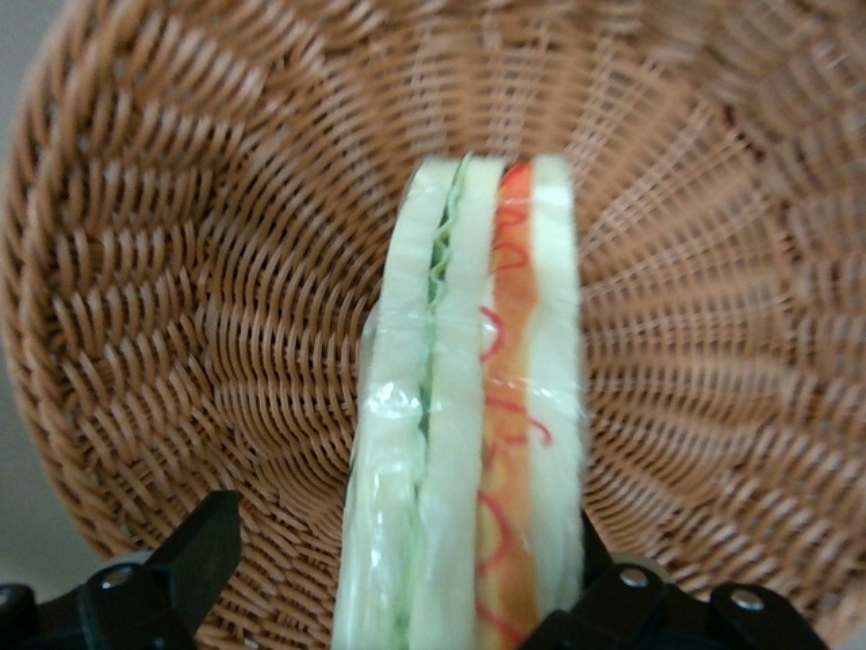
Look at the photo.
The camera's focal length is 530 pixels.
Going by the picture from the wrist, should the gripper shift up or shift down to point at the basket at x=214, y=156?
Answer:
up
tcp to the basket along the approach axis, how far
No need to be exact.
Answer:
3cm
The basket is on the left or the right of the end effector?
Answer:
left
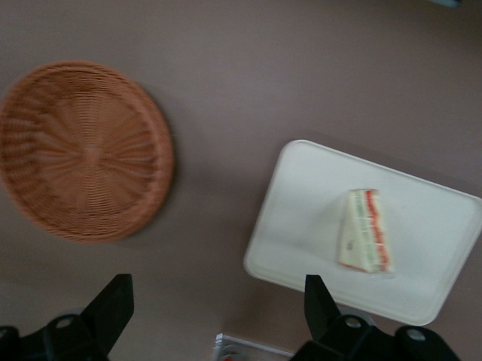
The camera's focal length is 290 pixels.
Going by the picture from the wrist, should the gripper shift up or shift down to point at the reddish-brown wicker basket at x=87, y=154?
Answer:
up
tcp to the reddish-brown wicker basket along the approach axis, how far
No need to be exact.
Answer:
36cm
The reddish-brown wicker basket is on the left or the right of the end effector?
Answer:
left
